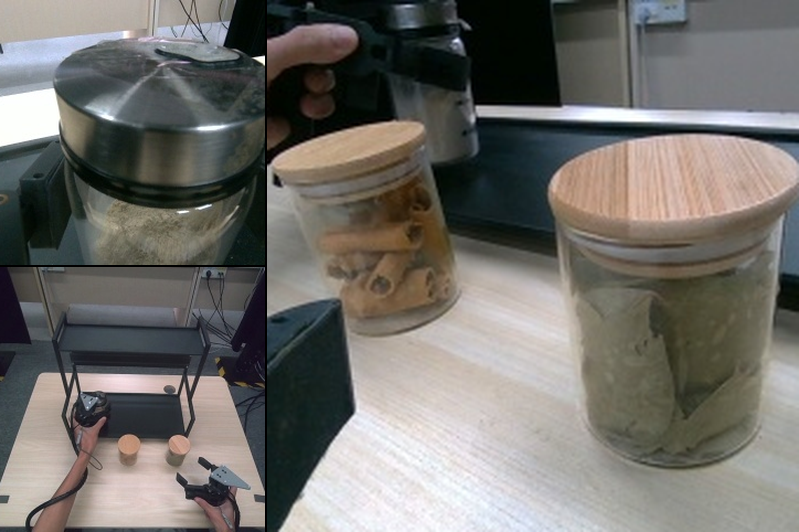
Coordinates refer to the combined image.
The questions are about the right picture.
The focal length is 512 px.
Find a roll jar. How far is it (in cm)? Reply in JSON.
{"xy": [370, 230], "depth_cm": 21.7}
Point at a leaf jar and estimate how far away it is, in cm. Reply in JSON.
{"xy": [675, 301], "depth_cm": 13.3}
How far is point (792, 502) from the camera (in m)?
0.152
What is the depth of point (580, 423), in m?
0.188
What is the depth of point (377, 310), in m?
0.232
